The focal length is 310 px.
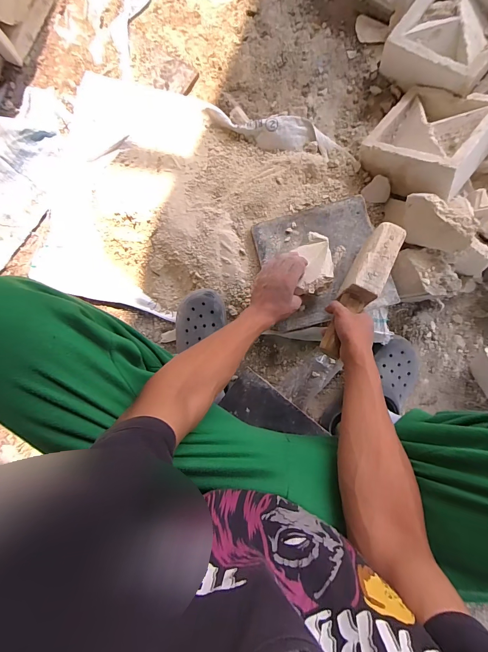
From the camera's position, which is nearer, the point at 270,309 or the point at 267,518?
the point at 267,518

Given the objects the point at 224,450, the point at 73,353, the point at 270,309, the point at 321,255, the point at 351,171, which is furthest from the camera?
the point at 351,171

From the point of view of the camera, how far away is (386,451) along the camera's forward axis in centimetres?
37.1

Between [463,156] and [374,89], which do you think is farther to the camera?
[374,89]

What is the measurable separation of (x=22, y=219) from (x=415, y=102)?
95.2 centimetres

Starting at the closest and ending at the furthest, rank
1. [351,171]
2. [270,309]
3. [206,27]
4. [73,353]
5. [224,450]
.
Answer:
[73,353] → [224,450] → [270,309] → [351,171] → [206,27]

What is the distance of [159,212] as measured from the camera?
2.302 ft

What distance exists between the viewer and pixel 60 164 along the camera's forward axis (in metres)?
0.791

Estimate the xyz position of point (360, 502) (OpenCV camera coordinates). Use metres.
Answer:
(0.128, 0.195, 0.346)

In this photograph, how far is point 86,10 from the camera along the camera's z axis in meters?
0.793

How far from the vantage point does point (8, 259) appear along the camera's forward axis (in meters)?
0.763

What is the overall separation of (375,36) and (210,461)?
3.144ft

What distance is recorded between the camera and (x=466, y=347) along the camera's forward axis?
0.696 m

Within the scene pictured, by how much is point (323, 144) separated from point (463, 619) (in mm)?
795

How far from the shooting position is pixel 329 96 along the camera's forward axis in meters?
0.736

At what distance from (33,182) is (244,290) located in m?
0.608

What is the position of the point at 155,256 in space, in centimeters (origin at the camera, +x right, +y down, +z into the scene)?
(-19.8, -15.5, 70.7)

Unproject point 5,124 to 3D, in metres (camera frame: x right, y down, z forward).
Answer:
(-0.576, -0.486, 0.757)

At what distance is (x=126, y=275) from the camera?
73.8 centimetres

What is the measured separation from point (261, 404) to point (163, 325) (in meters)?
0.309

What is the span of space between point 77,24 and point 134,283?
2.253 feet

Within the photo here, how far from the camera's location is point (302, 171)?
70.6 centimetres

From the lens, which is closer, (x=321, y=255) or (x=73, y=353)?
(x=73, y=353)
